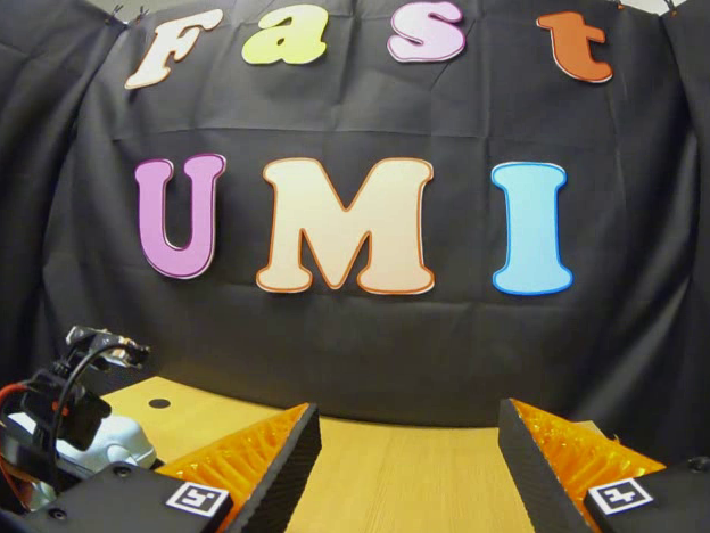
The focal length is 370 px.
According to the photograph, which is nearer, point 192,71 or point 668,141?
point 668,141

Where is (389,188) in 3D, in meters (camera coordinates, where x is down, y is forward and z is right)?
(-0.186, 0.746, 0.071)

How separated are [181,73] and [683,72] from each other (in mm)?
1538

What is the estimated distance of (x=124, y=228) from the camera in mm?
841

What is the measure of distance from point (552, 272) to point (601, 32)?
0.870 m

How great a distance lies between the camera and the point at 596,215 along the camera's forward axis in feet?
2.230

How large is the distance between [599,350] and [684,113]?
82.4cm

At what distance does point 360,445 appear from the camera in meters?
0.674

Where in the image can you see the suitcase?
[116, 448]

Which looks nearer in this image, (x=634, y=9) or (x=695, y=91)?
(x=695, y=91)

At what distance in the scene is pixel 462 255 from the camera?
0.723 meters

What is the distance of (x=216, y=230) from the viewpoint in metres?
0.787

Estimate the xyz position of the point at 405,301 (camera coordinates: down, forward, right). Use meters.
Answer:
(0.081, 0.736, 0.102)

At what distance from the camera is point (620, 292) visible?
67.7 centimetres

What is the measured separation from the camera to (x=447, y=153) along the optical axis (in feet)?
2.430

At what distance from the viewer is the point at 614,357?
70.4cm

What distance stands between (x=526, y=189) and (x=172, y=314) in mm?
895
